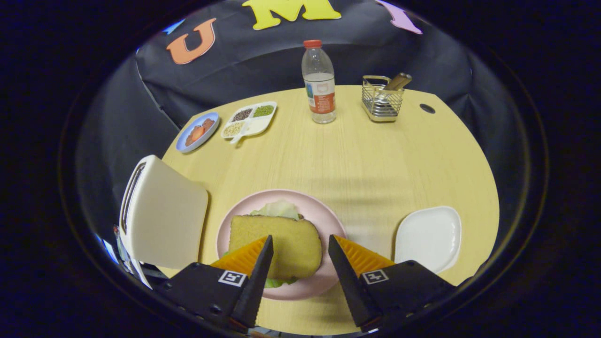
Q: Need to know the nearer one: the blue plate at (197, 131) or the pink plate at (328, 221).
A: the pink plate
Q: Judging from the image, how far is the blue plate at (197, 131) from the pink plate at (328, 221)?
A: roughly 519 mm
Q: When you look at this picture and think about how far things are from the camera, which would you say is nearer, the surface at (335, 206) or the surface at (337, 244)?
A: the surface at (337, 244)
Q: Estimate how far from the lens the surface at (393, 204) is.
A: roughly 206 mm
